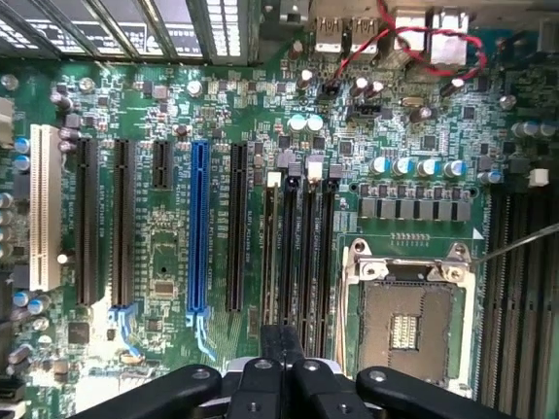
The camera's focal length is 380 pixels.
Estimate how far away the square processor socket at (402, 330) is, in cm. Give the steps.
Real span ≈ 4.8 cm
Endpoints: (363, 327), (448, 334)
Span in the image = √((448 - 363)² + (334 - 327)²) = 85 px
Depth = focal length × real span / span in the image = 380 × 4.8 / 85 = 21.5 cm
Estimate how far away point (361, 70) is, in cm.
20.3
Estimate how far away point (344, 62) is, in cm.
17.7
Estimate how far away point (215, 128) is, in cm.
20.5
